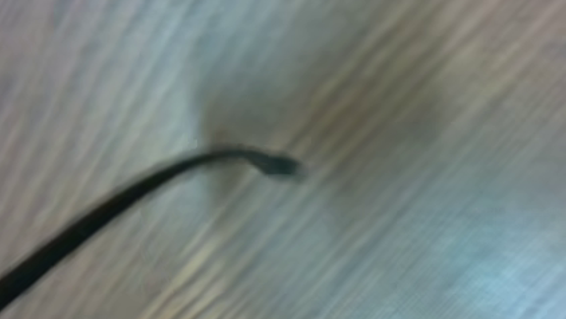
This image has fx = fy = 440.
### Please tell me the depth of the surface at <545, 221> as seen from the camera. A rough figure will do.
It's 0.22 m away.

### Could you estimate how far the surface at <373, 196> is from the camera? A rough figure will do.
It's about 0.22 m away.

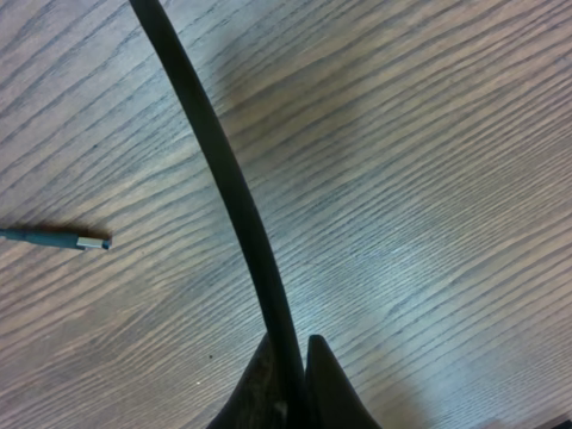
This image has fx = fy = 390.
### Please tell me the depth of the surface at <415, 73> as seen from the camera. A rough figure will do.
It's 0.20 m away.

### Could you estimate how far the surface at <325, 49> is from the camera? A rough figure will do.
It's about 0.19 m away.

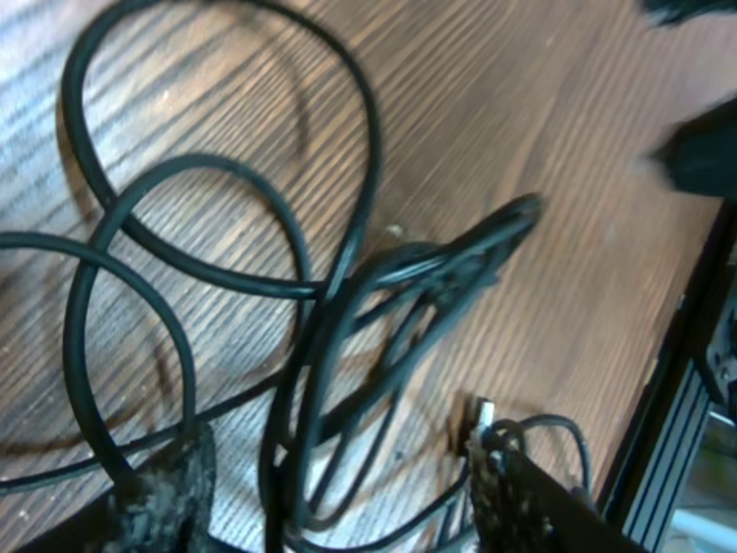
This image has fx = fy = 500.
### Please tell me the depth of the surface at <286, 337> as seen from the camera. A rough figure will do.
It's 0.17 m away.

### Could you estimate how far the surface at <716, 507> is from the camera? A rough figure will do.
It's about 1.28 m away.

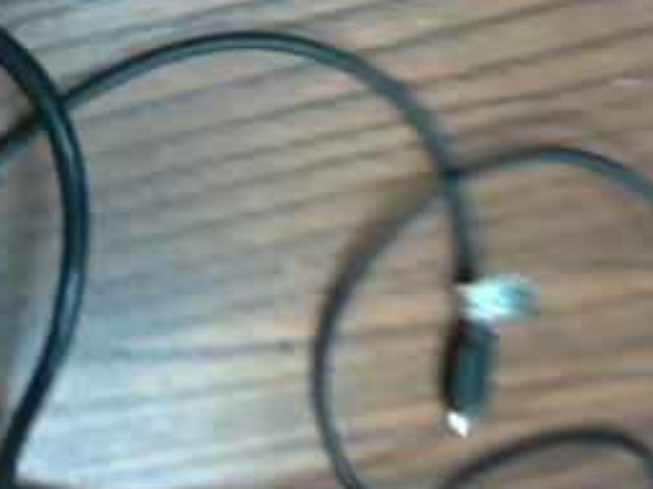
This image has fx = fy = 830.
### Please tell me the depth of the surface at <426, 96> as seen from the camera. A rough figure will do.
It's 0.19 m away.

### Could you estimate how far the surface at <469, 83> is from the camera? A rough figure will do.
It's about 0.19 m away.

